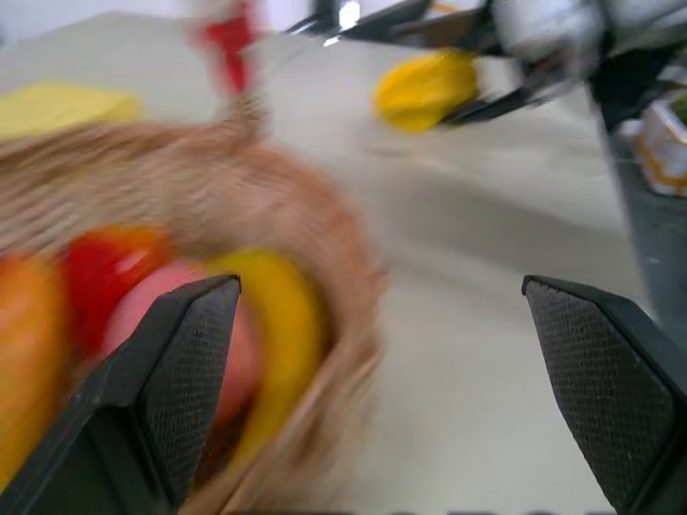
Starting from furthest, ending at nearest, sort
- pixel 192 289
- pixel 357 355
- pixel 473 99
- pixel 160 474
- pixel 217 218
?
pixel 473 99 > pixel 217 218 > pixel 357 355 > pixel 192 289 > pixel 160 474

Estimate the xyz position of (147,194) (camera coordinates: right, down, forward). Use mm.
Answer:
(-107, -35, 230)

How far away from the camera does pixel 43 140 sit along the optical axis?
18.9cm

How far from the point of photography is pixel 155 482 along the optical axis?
64 mm

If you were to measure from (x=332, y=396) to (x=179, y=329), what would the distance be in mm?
48

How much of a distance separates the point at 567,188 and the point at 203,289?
1.149ft

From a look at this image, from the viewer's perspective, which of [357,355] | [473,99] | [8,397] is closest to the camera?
[357,355]

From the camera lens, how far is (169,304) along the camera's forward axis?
3.00 inches

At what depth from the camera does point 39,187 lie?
20.5 centimetres

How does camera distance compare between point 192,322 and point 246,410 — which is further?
point 246,410

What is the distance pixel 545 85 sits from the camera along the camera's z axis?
0.926ft

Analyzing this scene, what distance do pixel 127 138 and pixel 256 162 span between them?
0.065 meters

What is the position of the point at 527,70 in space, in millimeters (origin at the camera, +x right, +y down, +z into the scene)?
(125, -129, 285)

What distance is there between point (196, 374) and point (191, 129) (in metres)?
0.163

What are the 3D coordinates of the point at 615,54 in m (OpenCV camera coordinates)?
(0.171, -0.129, 0.262)

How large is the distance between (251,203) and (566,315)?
17.2 centimetres

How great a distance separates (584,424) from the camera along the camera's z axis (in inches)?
3.08

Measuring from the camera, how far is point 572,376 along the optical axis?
3.25 inches

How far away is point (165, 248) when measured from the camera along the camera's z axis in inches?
9.31

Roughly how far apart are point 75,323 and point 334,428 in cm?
16.7

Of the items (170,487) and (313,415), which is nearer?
(170,487)

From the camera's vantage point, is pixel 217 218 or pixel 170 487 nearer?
pixel 170 487

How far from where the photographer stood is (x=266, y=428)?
0.155 metres
